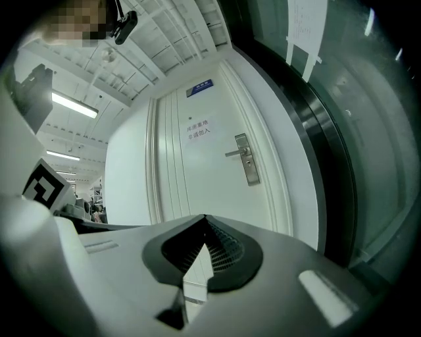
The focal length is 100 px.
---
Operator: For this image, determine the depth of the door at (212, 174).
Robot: 0.683 m
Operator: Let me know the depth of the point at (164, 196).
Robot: 0.817 m
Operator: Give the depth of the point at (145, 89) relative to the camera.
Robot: 1.295 m
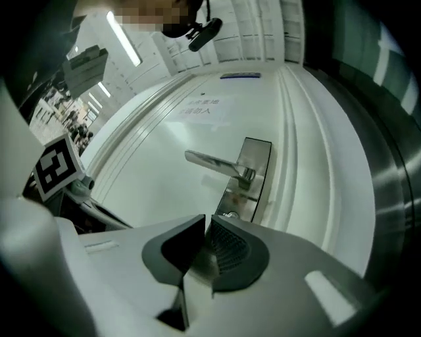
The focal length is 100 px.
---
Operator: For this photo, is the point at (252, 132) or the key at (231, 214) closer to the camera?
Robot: the key at (231, 214)
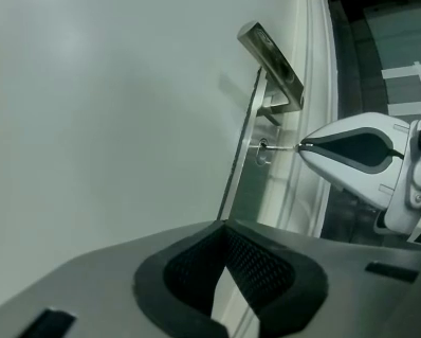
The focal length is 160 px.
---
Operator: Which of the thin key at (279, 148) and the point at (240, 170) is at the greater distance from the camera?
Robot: the thin key at (279, 148)
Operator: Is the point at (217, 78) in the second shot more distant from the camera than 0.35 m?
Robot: yep
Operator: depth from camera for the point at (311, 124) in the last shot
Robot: 0.254 m
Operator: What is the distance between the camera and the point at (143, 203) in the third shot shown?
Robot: 0.147 m
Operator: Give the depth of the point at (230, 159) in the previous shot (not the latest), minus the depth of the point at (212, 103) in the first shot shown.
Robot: -0.528 m
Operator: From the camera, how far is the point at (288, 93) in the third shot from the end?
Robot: 0.447 m
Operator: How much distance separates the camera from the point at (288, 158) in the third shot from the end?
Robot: 0.484 m
